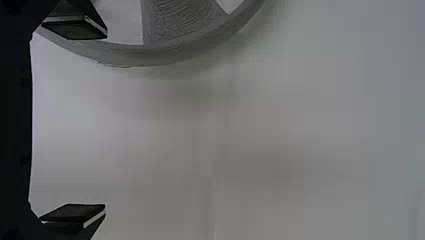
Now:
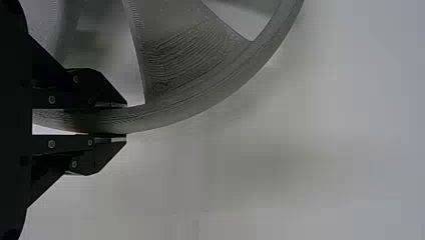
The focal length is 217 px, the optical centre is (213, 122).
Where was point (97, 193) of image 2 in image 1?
[126, 152]
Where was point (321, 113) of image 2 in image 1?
[325, 98]
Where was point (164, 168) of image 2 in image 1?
[185, 135]
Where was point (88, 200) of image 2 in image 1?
[118, 158]
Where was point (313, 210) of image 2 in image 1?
[311, 183]
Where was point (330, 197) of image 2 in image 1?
[327, 173]
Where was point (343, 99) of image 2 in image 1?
[346, 87]
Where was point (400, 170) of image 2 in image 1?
[391, 154]
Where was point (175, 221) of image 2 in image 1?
[191, 182]
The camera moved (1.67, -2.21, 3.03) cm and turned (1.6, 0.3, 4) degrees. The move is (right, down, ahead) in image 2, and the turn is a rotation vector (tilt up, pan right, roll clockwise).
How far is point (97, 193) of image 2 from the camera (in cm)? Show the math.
Same point in image 1: (126, 152)
Lens distortion: small
Corrected for the turn = (126, 152) rotated by (-1.6, -0.3, -4) degrees = (127, 164)
Parallax in x = 127 - 97 = 30 px
Pixels from centre = 127 - 213 = -86 px
Depth = (focal length * move right - pixels from centre * move ahead) / parallax = (217 * 1.67 - (-86) * 3.03) / 30 = (362.39 - (-260.58)) / 30 = 622.97 / 30 = 20.8 cm
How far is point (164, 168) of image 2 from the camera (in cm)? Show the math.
Same point in image 1: (185, 135)
Lens distortion: small
Corrected for the turn = (185, 135) rotated by (-1.6, -0.3, -4) degrees = (185, 143)
Parallax in y = 143 - 168 = -25 px
Pixels from centre = 143 - 122 = 21 px
Depth = (focal length * move down - pixels from centre * move ahead) / parallax = (217 * (-2.21) - 21 * 3.03) / (-25) = (-479.57 - 63.63) / (-25) = -543.2 / (-25) = 21.7 cm
